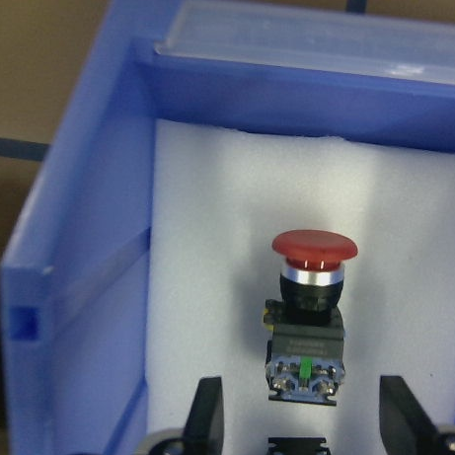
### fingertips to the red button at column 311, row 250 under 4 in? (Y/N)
Y.

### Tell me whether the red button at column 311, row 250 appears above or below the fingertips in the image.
Above.

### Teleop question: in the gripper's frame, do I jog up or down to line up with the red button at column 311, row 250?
Up.

